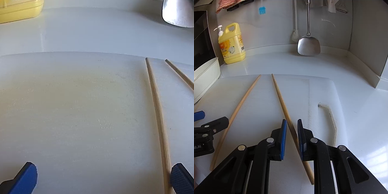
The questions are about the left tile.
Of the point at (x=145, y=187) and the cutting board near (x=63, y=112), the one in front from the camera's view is the point at (x=145, y=187).
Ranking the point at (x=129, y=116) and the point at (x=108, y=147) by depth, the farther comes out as the point at (x=129, y=116).
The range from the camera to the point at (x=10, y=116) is 14.5 centimeters.
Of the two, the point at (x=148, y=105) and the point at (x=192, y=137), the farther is the point at (x=148, y=105).
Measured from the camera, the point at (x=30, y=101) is 15.7 centimeters away.
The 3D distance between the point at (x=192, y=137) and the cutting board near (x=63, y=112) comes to 12.3 centimeters.
